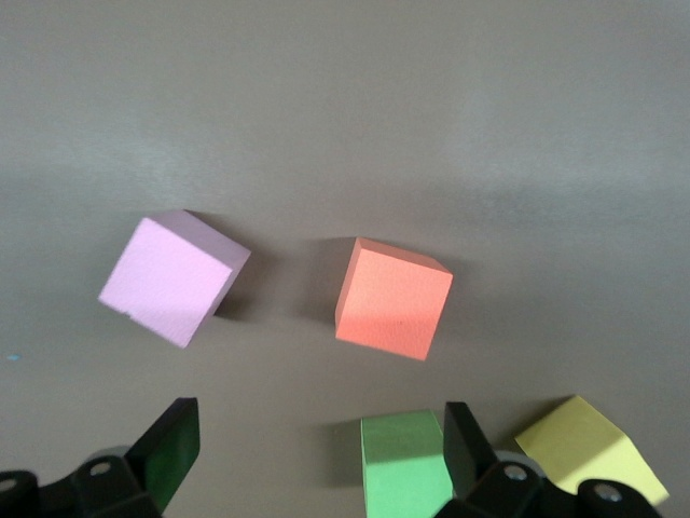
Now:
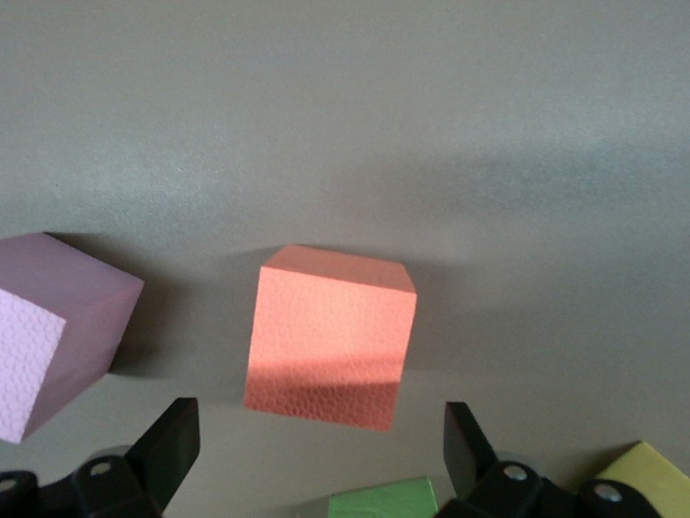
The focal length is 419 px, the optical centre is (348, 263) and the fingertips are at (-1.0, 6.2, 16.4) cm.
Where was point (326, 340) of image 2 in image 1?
[394, 298]
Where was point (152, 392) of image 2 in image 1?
[246, 331]
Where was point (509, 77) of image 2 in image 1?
[515, 142]
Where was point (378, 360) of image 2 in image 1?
[424, 314]
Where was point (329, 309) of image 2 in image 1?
[398, 279]
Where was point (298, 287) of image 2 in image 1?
[382, 263]
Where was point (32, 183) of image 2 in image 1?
[180, 174]
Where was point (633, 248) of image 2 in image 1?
[583, 263]
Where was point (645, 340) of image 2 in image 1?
[585, 326]
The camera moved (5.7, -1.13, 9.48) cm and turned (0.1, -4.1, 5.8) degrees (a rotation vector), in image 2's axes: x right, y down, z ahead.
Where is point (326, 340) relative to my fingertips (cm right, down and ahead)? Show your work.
Same point in image 1: (394, 298)
Lens distortion: small
Corrected for the turn = (394, 298) rotated by (-0.1, 4.1, -5.8) degrees = (428, 293)
Parallax in x = 428 - 326 = 102 px
Pixels from centre = 428 - 348 = 80 px
Depth = (focal length * move right - pixels from centre * move ahead) / parallax = (419 * 5.7 - 80 * 9.48) / 102 = (2388.3 - 758.4) / 102 = 1629.9 / 102 = 16.0 cm
Right of the camera = (x - centre x) * depth / focal length = (326 - 348) * 16.0 / 419 = -0.8 cm
Down from the camera = (y - centre y) * depth / focal length = (340 - 263) * 16.0 / 419 = 2.9 cm
From the fingertips = (right, down, depth) - fingertips = (-0.8, 2.9, 16.0) - (-1.0, 6.2, 16.4) = (0.2, -3.3, -0.4) cm
Between the fingers? no
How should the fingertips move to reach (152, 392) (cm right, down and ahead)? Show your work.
Same point in image 1: (246, 331)
Lens distortion: small
Corrected for the turn = (246, 331) rotated by (-0.1, 4.1, -5.8) degrees = (284, 339)
Parallax in x = 284 - 152 = 132 px
Pixels from centre = 284 - 348 = -64 px
Depth = (focal length * move right - pixels from centre * move ahead) / parallax = (419 * 5.7 - (-64) * 9.48) / 132 = (2388.3 - (-606.72)) / 132 = 2995.02 / 132 = 22.7 cm
Right of the camera = (x - centre x) * depth / focal length = (152 - 348) * 22.7 / 419 = -10.6 cm
Down from the camera = (y - centre y) * depth / focal length = (392 - 263) * 22.7 / 419 = 7.0 cm
From the fingertips = (right, down, depth) - fingertips = (-10.6, 7.0, 22.7) - (-1.0, 6.2, 16.4) = (-9.6, 0.8, 6.3) cm
Between the fingers? no
